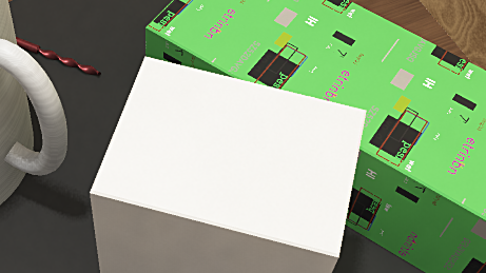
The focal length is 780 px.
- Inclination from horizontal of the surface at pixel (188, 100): 0°
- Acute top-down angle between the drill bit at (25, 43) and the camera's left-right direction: 22°
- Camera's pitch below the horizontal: 55°
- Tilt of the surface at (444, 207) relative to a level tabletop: 90°
